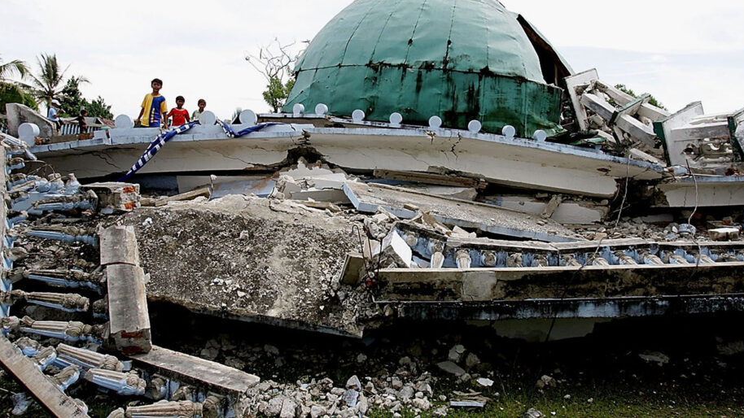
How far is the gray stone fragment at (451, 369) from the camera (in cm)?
402.0
